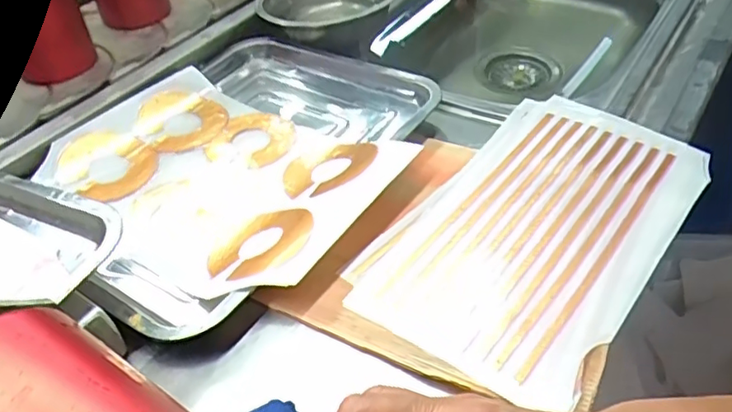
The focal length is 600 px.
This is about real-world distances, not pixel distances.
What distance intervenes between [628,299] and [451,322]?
11.3cm

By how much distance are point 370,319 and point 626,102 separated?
1.091 ft

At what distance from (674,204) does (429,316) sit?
209mm

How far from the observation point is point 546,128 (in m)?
0.53

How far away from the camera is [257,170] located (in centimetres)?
53.8

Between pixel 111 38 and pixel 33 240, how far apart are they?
37.6cm

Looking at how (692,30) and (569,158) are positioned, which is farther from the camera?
(692,30)

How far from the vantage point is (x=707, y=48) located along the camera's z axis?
61.0 centimetres

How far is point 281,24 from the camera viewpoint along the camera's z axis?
672mm

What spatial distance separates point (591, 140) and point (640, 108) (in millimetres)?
73

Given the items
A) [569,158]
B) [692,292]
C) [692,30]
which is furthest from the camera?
[692,292]

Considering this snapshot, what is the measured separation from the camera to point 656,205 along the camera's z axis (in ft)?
1.44

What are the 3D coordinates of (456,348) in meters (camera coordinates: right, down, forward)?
(0.056, 0.088, 0.370)

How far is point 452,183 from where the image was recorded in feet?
1.57

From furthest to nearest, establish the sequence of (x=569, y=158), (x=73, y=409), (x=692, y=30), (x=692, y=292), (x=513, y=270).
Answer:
(x=692, y=292), (x=692, y=30), (x=569, y=158), (x=513, y=270), (x=73, y=409)

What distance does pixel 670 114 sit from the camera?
53.1cm

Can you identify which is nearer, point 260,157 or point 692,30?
point 260,157

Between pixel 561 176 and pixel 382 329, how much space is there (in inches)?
7.81

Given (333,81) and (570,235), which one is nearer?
(570,235)

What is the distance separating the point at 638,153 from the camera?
1.610ft

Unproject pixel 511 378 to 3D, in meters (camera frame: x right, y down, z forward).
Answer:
(0.084, 0.100, 0.345)

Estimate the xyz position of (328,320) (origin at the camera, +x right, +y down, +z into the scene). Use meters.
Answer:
(-0.025, 0.077, 0.399)

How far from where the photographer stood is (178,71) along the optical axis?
641mm
